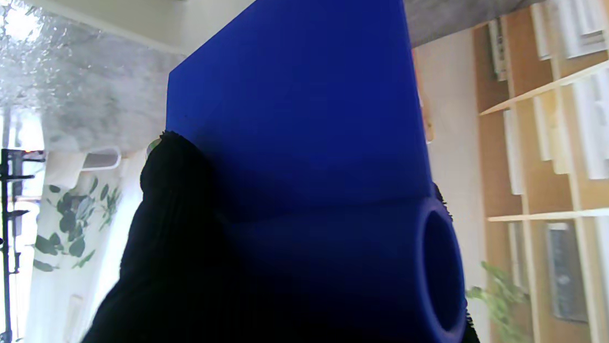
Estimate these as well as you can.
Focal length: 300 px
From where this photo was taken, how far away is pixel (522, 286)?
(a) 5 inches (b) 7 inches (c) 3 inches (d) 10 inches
(d)
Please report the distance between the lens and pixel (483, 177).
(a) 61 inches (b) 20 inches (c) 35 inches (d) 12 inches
(d)
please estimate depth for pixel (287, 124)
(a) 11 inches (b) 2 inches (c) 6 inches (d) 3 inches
(d)
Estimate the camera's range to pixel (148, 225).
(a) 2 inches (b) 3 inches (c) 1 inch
(b)
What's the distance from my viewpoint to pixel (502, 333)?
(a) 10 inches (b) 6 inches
(a)
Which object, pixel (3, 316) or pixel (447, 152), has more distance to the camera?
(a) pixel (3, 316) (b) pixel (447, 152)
(a)
